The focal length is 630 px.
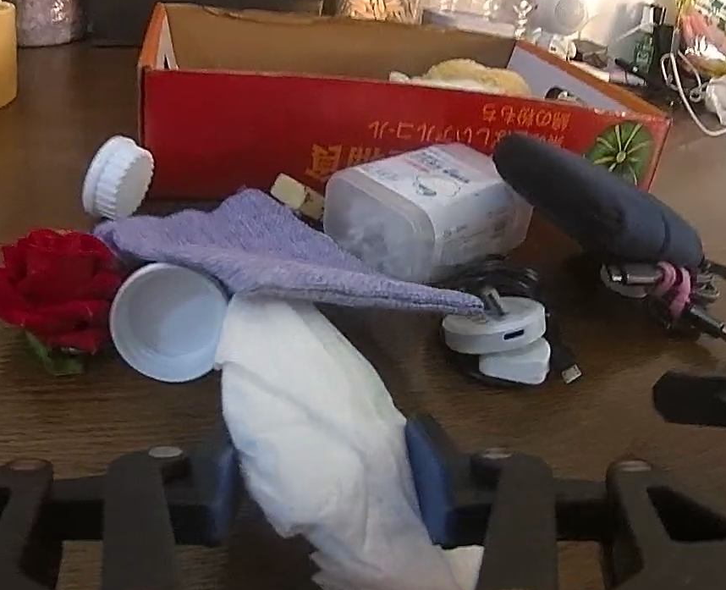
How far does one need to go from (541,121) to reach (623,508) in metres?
0.302

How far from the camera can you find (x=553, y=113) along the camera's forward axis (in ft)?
1.131

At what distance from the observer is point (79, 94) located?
1.514ft

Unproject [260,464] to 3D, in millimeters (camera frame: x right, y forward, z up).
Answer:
(-20, 118, -33)

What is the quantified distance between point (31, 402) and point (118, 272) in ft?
0.181

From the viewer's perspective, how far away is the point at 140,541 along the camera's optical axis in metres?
0.072

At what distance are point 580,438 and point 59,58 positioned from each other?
0.589 metres

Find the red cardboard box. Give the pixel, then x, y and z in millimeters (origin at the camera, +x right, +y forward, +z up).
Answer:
(338, 121), at (-12, 316, 89)

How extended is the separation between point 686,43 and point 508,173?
2.859ft

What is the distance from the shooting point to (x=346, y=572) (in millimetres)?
119

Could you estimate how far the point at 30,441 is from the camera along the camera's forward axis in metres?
0.176

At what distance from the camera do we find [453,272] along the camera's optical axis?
275 mm

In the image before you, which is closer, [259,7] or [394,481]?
[394,481]

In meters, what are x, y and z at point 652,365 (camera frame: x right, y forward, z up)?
(0.131, 0.263, -0.032)

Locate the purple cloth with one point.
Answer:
[287,261]

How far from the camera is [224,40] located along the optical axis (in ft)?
1.588

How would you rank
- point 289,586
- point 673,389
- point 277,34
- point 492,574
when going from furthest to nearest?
point 277,34
point 673,389
point 289,586
point 492,574

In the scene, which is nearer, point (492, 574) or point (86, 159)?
point (492, 574)

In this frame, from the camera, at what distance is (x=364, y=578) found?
0.390 ft

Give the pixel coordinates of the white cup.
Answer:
(166, 322)
